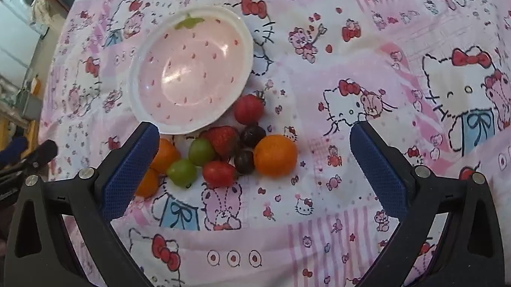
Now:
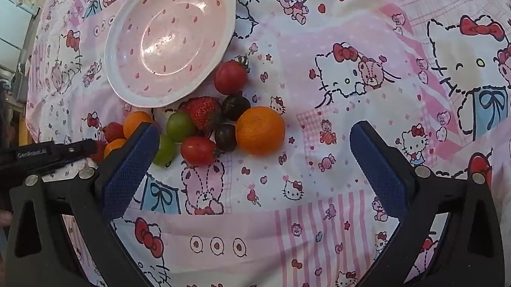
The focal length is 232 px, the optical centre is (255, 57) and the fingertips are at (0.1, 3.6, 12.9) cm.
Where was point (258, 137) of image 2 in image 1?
[273, 160]
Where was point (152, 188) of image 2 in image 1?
[172, 207]
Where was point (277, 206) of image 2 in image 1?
[290, 221]
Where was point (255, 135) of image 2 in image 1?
[270, 159]
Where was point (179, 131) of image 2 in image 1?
[200, 156]
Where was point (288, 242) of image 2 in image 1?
[300, 253]
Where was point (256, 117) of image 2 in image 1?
[271, 143]
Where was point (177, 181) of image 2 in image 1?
[197, 200]
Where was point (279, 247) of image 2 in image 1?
[292, 257]
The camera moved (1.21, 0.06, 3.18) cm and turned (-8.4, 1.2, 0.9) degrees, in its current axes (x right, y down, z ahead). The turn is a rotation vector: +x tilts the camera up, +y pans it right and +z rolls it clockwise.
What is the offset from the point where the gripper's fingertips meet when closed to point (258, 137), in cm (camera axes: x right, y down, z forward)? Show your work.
Same point in image 1: (273, 160)
Lens distortion: too large to triangulate
Depth by eye ≈ 17.8 cm
Right of the camera ≈ 0.3 cm
Down from the camera ≈ 6.4 cm
Offset = (right, down, depth) - fingertips = (0.3, 6.4, 17.8) - (0.1, 3.6, 12.9) = (0.2, 2.8, 4.9) cm
Between the fingers? no
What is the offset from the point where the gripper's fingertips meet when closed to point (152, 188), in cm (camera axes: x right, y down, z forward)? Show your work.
Same point in image 1: (172, 207)
Lens distortion: too large to triangulate
Depth by eye ≈ 19.3 cm
Right of the camera ≈ -10.5 cm
Down from the camera ≈ 13.4 cm
Offset = (right, down, depth) - fingertips = (-10.5, 13.4, 19.3) - (0.1, 3.6, 12.9) = (-10.6, 9.8, 6.4) cm
Between the fingers? no
